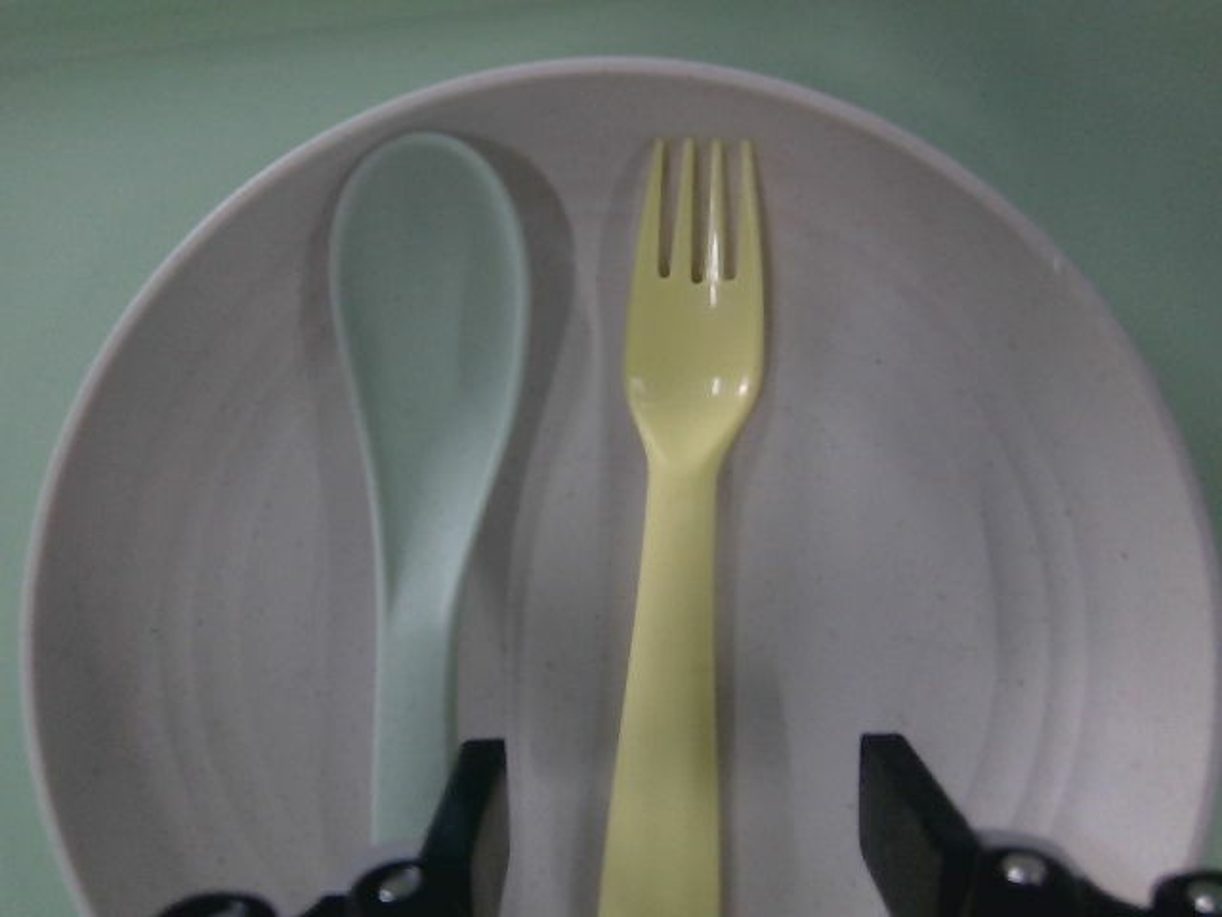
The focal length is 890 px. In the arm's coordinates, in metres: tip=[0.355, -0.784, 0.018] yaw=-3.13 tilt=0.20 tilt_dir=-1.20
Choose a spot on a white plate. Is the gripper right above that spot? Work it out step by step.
White plate: pixel (969, 564)
Where the gripper would land: (680, 780)
Error right in the picture ≈ 0.053 m
Error up in the picture ≈ 0.038 m
Picture right, in the arm's axes = (cos(yaw), sin(yaw)) = (cos(-3.13), sin(-3.13)) = (-1.000, -0.012)
Picture up, in the arm's axes = (-sin(yaw), cos(yaw)) = (0.012, -1.000)
Move = error right × picture right + error up × picture up = 0.053 × (-1.000, -0.012) + 0.038 × (0.012, -1.000) = (-0.053, -0.039) m
New position = tip + move = (0.355, -0.784) + (-0.053, -0.039) = (0.302, -0.823) m
Length of the move = √((-0.053)² + (-0.039)²) = 0.066 m
Lined up (within 0.02 m)? 0.066 ≥ 0.02, so no
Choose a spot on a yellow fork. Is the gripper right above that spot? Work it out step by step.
Yellow fork: pixel (694, 354)
Where the gripper would land: (680, 780)
Error right in the picture ≈ 0.004 m
Error up in the picture ≈ 0.077 m
Picture right, in the arm's axes = (cos(yaw), sin(yaw)) = (cos(-3.13), sin(-3.13)) = (-1.000, -0.012)
Picture up, in the arm's axes = (-sin(yaw), cos(yaw)) = (0.012, -1.000)
Move = error right × picture right + error up × picture up = 0.004 × (-1.000, -0.012) + 0.077 × (0.012, -1.000) = (-0.003, -0.077) m
New position = tip + move = (0.355, -0.784) + (-0.003, -0.077) = (0.352, -0.861) m
Length of the move = √((-0.003)² + (-0.077)²) = 0.077 m
Lined up (within 0.02 m)? 0.077 ≥ 0.02, so no
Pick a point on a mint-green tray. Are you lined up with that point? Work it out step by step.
Mint-green tray: pixel (142, 106)
Where the gripper would land: (680, 780)
Error right in the picture ≈ -0.105 m
Error up in the picture ≈ 0.133 m
Picture right, in the arm's axes = (cos(yaw), sin(yaw)) = (cos(-3.13), sin(-3.13)) = (-1.000, -0.012)
Picture up, in the arm's axes = (-sin(yaw), cos(yaw)) = (0.012, -1.000)
Move = error right × picture right + error up × picture up = -0.105 × (-1.000, -0.012) + 0.133 × (0.012, -1.000) = (0.107, -0.132) m
New position = tip + move = (0.355, -0.784) + (0.107, -0.132) = (0.462, -0.916) m
Length of the move = √(0.107² + (-0.132)²) = 0.170 m
Lined up (within 0.02 m)? 0.170 ≥ 0.02, so no
